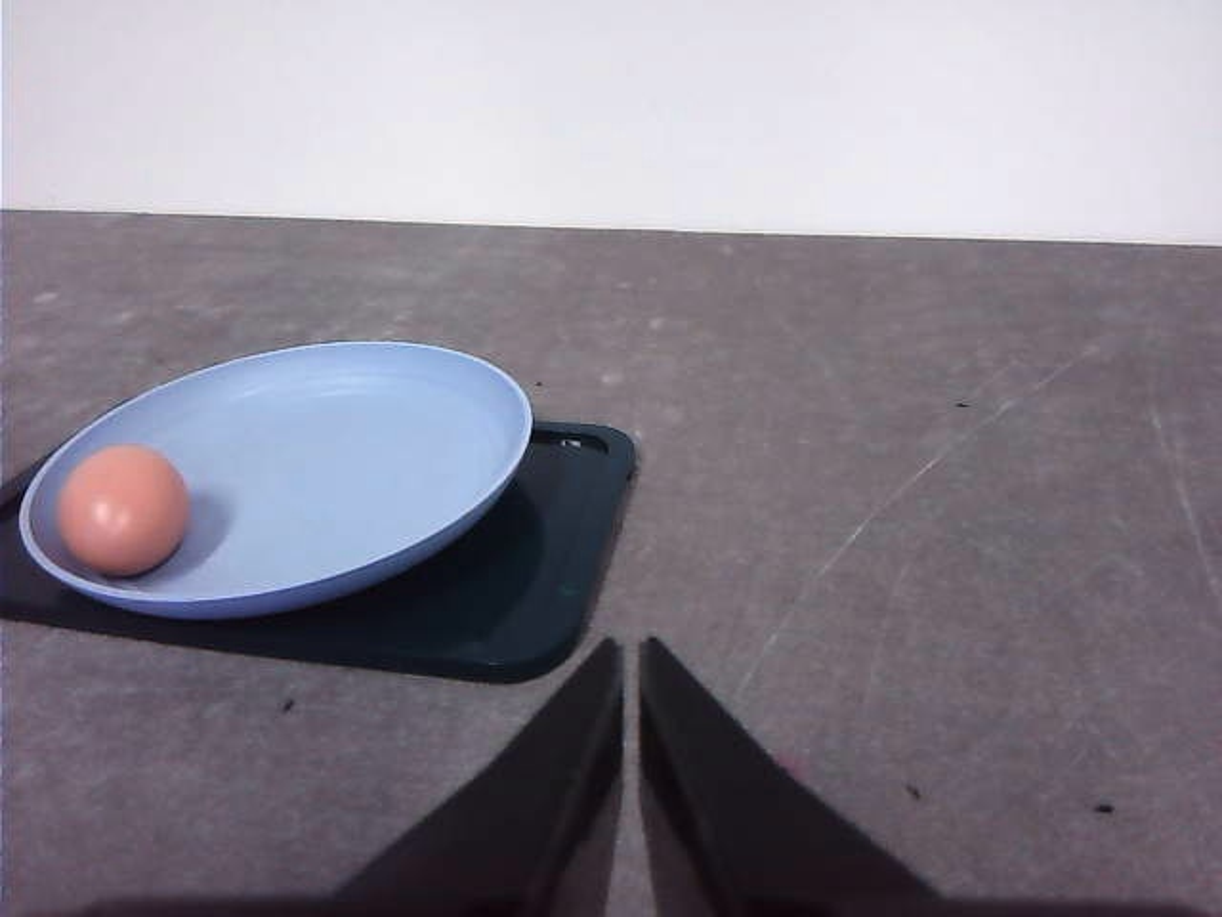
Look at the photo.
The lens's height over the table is 0.215 meters.
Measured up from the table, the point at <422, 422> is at 0.015 meters.
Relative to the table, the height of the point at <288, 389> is 0.020 meters.
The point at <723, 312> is 0.000 meters above the table.
